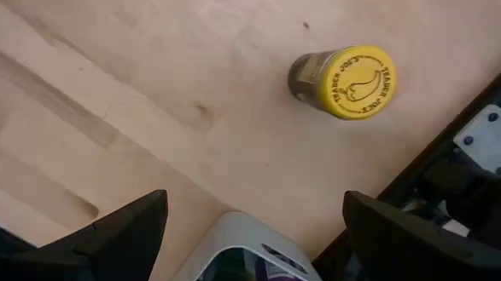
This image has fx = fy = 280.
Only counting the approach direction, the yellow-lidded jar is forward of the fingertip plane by 9 centimeters.
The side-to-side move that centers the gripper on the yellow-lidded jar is 6 centimeters to the right.
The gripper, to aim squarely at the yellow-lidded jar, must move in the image up.
